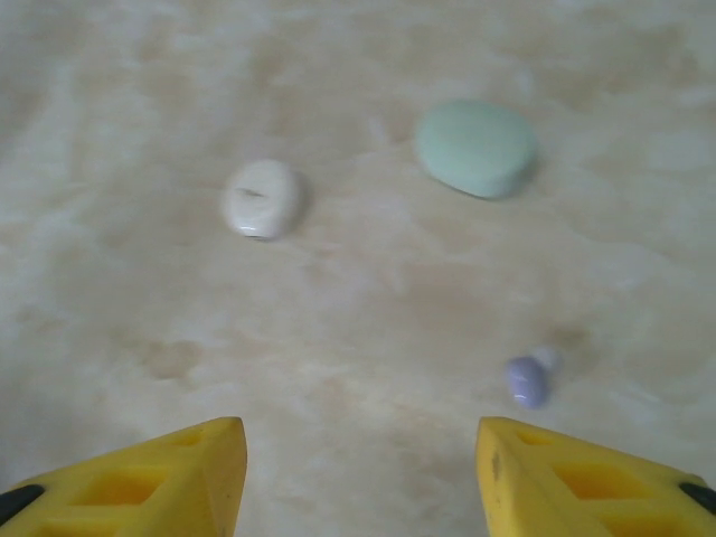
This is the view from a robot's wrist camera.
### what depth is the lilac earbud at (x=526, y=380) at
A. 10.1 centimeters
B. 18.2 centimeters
B

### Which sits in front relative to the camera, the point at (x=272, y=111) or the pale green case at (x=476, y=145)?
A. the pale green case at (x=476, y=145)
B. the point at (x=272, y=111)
A

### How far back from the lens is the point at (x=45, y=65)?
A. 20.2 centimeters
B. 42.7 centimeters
B

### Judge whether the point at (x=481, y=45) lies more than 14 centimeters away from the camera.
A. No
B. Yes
B

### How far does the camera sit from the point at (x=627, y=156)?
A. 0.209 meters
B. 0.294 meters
A

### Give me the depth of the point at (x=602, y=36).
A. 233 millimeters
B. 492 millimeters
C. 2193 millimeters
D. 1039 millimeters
A

